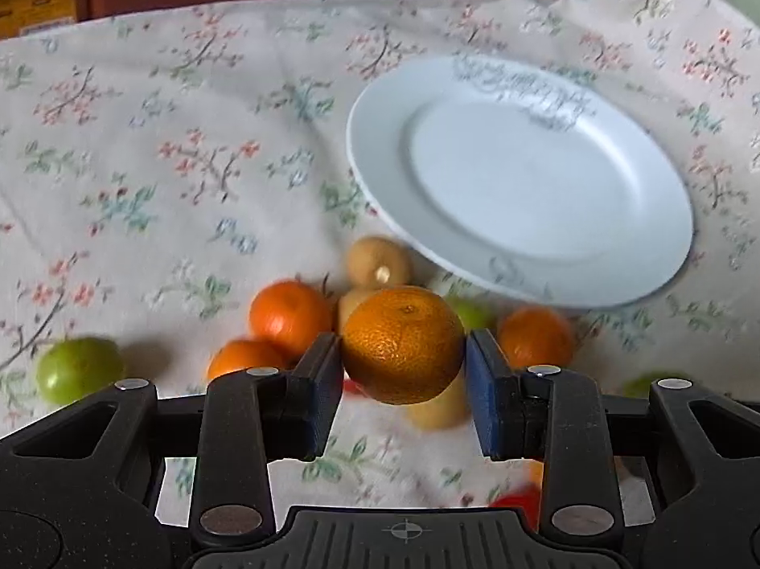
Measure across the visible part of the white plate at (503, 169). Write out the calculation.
Actual size ~ 20.0 cm
Edge pixels: (352, 108), (687, 254)
Apparent size = sqrt((687 - 352)**2 + (254 - 108)**2) = 365 px
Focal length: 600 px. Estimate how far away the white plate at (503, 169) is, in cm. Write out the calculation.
Distance = focal length * actual size / apparent size = 600 * 20.0 / 365 = 32.9 cm
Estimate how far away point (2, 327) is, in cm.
20.5
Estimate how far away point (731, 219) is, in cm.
34.4
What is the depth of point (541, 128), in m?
0.368
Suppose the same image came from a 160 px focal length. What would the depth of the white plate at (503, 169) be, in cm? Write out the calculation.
Distance = focal length * actual size / apparent size = 160 * 20.0 / 365 = 8.8 cm
